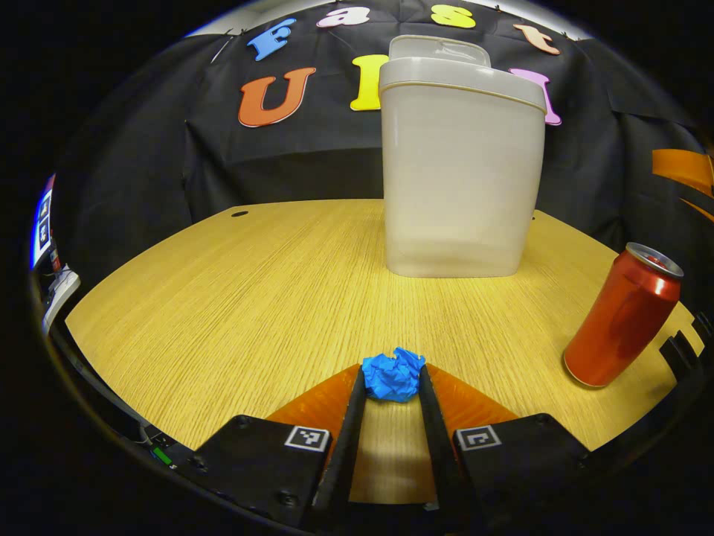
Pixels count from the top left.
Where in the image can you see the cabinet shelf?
I'd need a view that shows the cabinet shelf, and this one doesn't.
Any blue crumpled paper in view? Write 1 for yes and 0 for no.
1
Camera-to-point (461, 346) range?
16.3 cm
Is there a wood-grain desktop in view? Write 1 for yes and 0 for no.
1
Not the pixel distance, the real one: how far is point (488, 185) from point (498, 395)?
20.9 cm
